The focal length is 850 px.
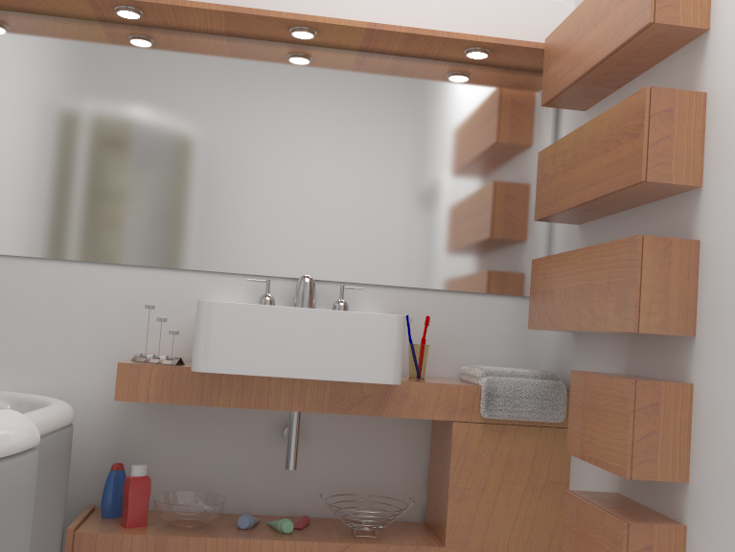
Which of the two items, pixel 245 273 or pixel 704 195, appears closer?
pixel 704 195

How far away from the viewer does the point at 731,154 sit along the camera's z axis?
2022 mm

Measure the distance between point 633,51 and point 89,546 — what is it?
2.22m

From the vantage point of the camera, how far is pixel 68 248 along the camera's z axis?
10.1 feet

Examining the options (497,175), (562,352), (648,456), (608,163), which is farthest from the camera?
(497,175)

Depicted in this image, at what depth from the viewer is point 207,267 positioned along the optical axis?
3.13 metres

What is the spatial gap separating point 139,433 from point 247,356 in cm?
73

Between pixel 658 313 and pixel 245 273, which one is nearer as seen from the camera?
pixel 658 313

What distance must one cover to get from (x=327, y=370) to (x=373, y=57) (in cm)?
130

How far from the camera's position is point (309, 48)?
127 inches

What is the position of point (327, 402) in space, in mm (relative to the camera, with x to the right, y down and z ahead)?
(-132, 419, 2808)

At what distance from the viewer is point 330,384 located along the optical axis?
281 cm

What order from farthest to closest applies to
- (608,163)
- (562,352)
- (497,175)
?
1. (497,175)
2. (562,352)
3. (608,163)

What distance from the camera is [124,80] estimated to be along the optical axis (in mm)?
3131

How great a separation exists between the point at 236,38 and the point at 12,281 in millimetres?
1202

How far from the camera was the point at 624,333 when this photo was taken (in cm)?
245

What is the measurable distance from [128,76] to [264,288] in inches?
36.5

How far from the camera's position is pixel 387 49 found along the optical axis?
10.5 ft

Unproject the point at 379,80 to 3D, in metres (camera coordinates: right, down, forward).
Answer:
(0.05, -0.75, 3.25)

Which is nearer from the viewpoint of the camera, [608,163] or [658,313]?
[658,313]

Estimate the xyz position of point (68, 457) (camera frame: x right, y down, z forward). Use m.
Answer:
(-0.94, 0.57, 2.68)

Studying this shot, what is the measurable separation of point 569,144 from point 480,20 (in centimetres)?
76

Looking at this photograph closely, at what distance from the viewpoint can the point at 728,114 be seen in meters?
2.05
